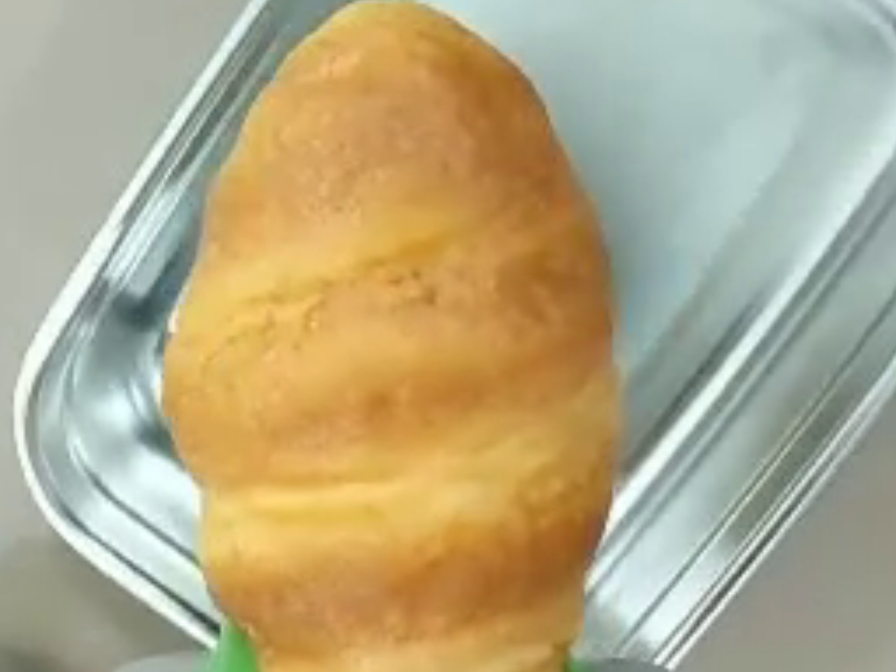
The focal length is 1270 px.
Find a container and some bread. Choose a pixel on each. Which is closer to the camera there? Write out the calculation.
Container: pixel (803, 68), depth ≈ 25.1 cm
Bread: pixel (393, 400), depth ≈ 10.0 cm
Comparison: 10.0 < 25.1
Closer: bread
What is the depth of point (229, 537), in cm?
10.6
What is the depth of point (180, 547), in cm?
23.6
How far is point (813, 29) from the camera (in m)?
0.249
